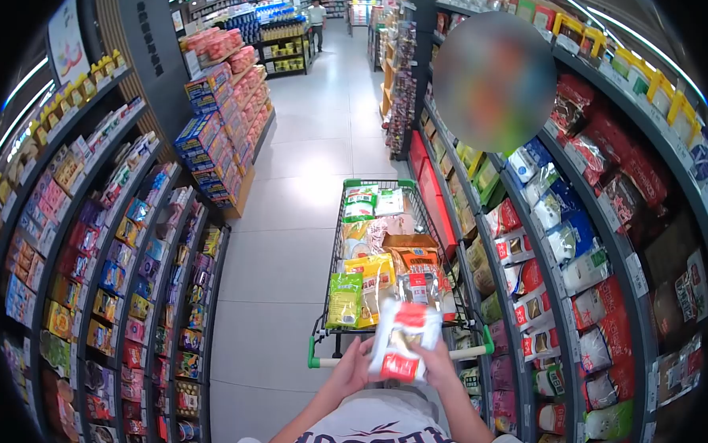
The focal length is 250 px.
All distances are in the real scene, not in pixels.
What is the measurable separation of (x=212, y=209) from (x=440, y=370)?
1.89 meters

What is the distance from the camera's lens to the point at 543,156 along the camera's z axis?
0.67m

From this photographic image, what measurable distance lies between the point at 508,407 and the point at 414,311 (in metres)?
0.81

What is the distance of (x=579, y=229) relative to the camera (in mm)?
506

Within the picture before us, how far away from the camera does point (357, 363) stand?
466 mm

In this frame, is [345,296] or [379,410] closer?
[379,410]

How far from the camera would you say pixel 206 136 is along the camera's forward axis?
4.447 ft

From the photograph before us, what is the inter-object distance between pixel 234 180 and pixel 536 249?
1.99m

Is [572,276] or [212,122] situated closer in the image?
[572,276]

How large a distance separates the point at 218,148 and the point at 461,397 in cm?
186.7

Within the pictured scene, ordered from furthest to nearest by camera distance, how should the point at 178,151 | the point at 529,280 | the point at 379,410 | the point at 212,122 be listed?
the point at 212,122
the point at 178,151
the point at 529,280
the point at 379,410

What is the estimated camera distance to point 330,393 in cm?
40.2

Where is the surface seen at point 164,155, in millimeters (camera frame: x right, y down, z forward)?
(-1379, -503, 1334)

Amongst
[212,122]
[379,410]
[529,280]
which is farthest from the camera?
[212,122]

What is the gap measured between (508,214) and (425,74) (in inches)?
53.06

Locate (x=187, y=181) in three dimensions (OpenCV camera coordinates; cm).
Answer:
(-119.8, -30.6, 145.2)

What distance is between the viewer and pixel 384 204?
3.587 ft

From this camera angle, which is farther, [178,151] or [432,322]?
[178,151]

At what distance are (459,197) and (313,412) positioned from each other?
1.34 metres

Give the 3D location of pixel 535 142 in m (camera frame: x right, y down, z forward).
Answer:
(0.686, -0.311, 0.705)

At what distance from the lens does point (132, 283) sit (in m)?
0.78

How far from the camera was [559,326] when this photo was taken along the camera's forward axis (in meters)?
0.49

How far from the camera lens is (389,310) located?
57.4cm
